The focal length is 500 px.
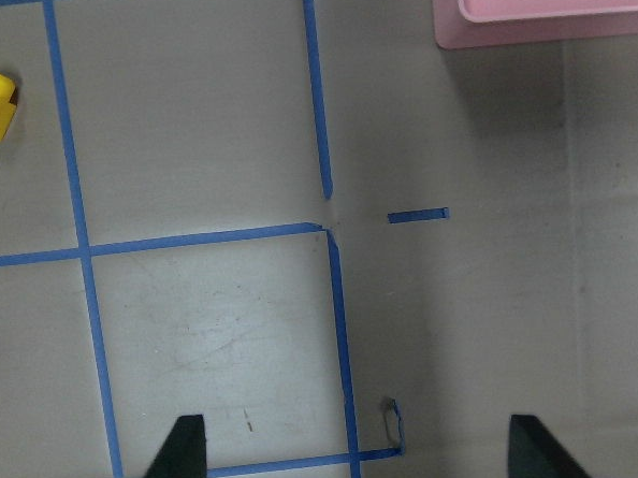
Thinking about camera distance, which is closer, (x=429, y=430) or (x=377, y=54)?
(x=377, y=54)

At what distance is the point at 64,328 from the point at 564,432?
515mm

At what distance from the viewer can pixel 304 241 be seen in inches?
19.16

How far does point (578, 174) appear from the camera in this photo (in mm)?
485

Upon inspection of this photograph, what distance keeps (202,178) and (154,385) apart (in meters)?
0.211

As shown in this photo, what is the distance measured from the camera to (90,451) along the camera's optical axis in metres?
0.501

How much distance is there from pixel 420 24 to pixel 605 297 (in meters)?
0.324

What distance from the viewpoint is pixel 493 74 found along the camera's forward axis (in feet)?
1.559

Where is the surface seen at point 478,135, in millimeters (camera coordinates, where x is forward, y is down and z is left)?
(480, -99, -154)

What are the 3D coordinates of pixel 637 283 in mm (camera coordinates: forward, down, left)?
(496, 44, -319)

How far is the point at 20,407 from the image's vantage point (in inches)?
19.53

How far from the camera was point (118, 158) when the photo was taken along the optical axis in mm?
477

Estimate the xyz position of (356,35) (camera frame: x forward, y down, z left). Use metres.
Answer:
(0.471, -0.191, -0.035)

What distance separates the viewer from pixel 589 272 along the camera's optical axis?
1.622 ft

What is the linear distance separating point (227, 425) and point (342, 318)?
0.160 meters

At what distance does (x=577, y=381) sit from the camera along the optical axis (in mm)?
504

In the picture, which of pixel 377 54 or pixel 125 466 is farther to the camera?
pixel 125 466

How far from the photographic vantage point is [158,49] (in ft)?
1.538

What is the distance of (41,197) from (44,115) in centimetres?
7.7

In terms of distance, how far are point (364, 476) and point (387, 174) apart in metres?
0.308

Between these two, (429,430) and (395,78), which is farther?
(429,430)
